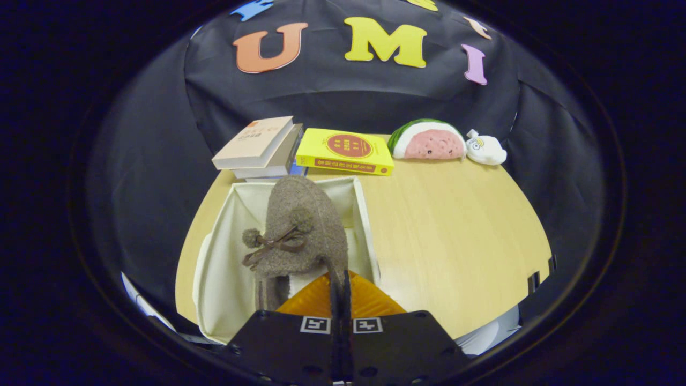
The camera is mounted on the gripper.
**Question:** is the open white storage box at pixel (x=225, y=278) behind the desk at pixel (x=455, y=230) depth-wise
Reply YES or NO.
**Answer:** NO

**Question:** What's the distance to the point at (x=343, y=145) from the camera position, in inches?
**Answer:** ~19.0 inches

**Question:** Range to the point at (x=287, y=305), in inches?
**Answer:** ~3.1 inches

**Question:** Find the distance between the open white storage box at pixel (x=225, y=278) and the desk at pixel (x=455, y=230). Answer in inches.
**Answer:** ~17.8 inches

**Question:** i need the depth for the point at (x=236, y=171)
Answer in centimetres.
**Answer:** ~38.2 centimetres

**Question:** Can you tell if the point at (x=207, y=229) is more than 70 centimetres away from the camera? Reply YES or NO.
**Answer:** NO

